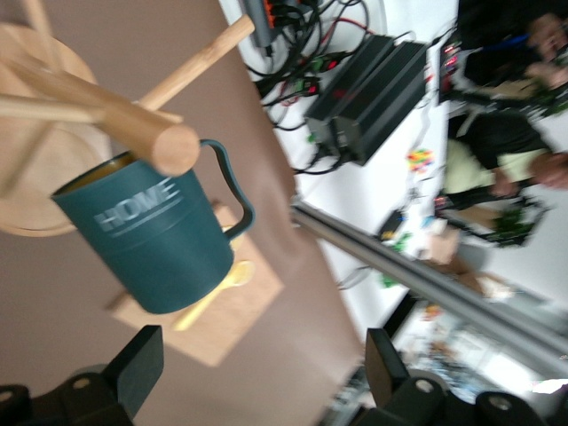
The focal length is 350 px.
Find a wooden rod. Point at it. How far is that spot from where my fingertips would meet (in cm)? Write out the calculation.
Where the fingertips would meet: pixel (265, 346), depth ≈ 16.4 cm
Wooden rod: pixel (174, 83), depth ≈ 18.2 cm
Ahead = object depth - fingertip depth = 18.2 - 16.4 = 1.8 cm
Right of the fingertips ≈ -4.9 cm
Down from the fingertips ≈ -13.3 cm
Straight-line distance = √(ahead² + right² + down²) = √(1.8² + (-4.9)² + (-13.3)²) = 14.3 cm
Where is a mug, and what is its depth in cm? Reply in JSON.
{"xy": [148, 222], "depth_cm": 18.6}
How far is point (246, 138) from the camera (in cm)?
57.2
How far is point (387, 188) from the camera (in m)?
1.100
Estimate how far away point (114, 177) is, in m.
0.172
